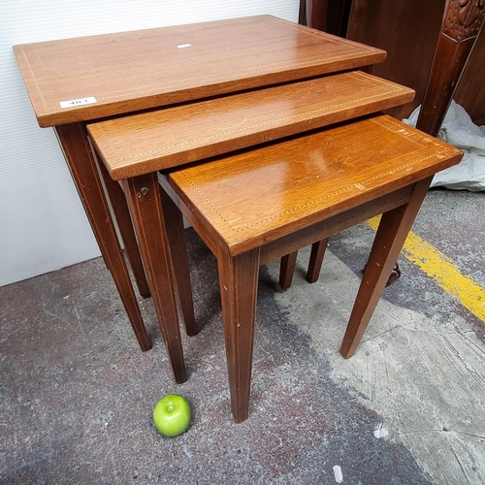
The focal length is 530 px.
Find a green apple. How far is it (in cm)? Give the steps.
Pixel: (172, 415)
Endpoints: (167, 436), (177, 394)
Size in the image = sqrt((177 - 167)**2 + (436 - 394)**2) = 43 px
Physical size ~ 7.6 cm
Distance = focal length * physical size / size in the image = 530 * 7.6 / 43 = 93.7 cm
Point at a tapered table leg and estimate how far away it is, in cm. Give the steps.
Pixel: (101, 218)
Endpoints: (68, 125), (145, 348)
Size in the image = sqrt((145 - 68)**2 + (348 - 125)**2) = 236 px
Physical size ~ 38.2 cm
Distance = focal length * physical size / size in the image = 530 * 38.2 / 236 = 85.8 cm
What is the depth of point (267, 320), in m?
1.180
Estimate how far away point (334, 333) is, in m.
1.146
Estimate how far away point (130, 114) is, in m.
0.807
